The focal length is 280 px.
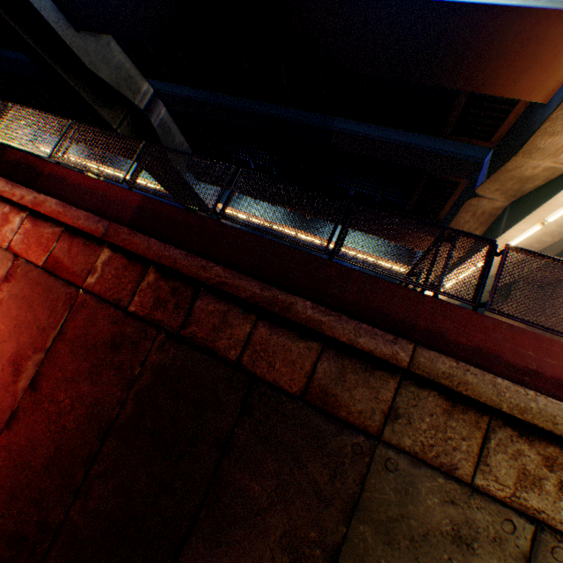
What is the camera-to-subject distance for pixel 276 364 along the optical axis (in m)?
4.55

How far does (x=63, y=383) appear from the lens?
17.3ft

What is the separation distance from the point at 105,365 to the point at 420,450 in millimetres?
5382

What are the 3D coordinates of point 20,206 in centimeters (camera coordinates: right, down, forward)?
(-608, -175, 657)

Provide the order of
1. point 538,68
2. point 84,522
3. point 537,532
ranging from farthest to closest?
1. point 538,68
2. point 84,522
3. point 537,532

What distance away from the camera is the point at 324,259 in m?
5.05

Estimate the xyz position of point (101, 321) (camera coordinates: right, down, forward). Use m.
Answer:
(-3.45, 0.77, 5.41)

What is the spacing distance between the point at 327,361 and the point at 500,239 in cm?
1087

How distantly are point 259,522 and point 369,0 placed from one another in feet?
36.4

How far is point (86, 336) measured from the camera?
5398 mm

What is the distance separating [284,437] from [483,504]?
270 cm

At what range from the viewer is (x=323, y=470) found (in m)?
4.09

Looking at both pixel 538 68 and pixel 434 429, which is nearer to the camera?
pixel 434 429

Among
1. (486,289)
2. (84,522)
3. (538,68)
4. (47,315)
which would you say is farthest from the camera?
(486,289)

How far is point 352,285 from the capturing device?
4840mm

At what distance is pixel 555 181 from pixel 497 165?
1.66m

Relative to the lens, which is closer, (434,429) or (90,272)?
(434,429)

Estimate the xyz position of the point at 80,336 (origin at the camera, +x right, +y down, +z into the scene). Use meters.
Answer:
(-3.87, 1.06, 5.42)

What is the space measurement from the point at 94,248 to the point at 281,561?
248 inches

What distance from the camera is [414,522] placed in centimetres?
373

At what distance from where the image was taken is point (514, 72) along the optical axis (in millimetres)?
7086

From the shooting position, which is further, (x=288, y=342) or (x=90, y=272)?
(x=90, y=272)

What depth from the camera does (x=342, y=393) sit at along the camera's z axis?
14.0 feet
